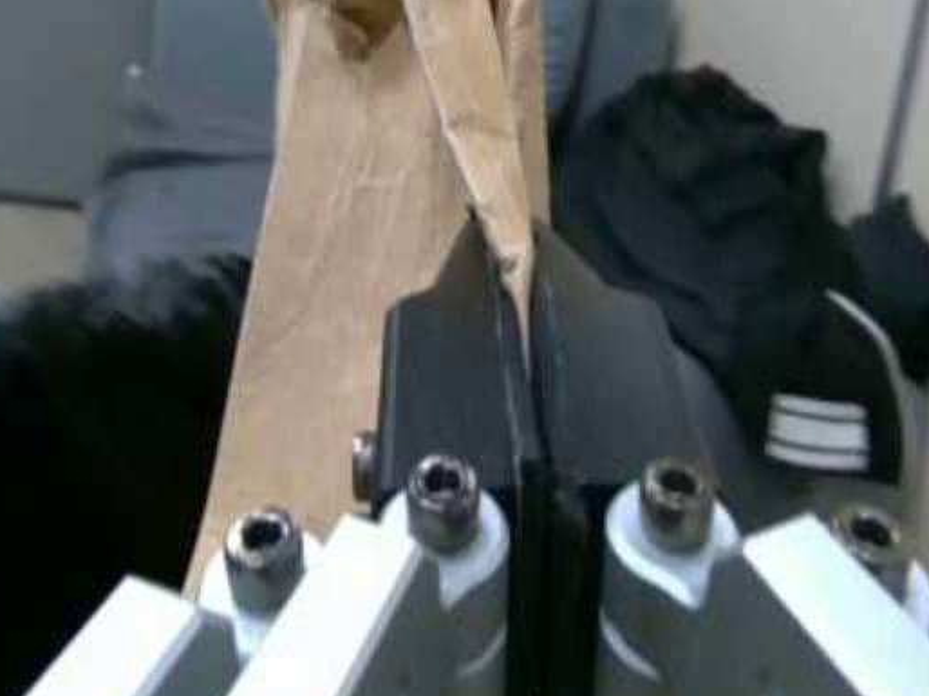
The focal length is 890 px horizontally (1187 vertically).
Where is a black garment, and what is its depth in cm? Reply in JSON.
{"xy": [689, 194], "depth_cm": 96.4}
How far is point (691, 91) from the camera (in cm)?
110.2
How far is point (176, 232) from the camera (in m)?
0.80
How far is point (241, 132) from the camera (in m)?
1.18
